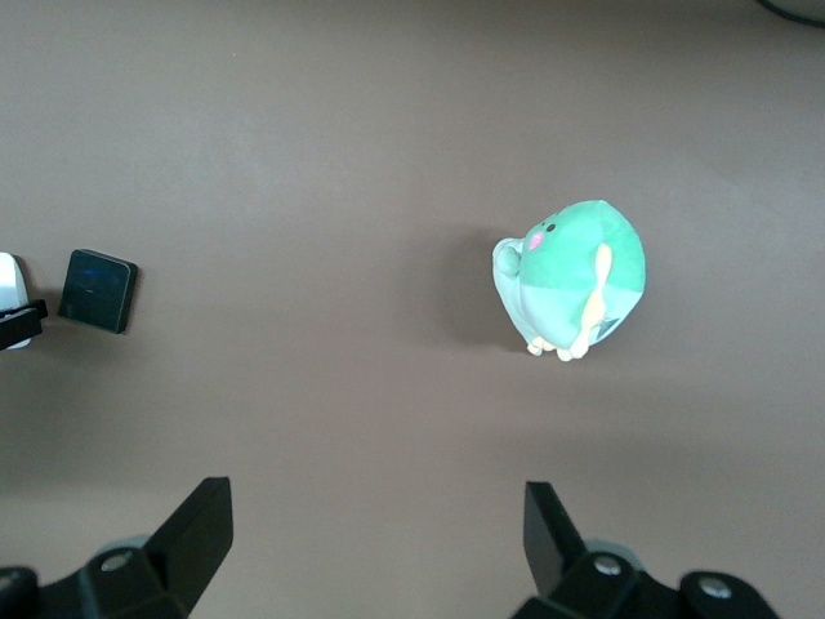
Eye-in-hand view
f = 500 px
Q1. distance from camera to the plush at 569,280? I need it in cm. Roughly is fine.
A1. Roughly 40 centimeters

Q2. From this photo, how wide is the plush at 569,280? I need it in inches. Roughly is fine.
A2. Roughly 4 inches

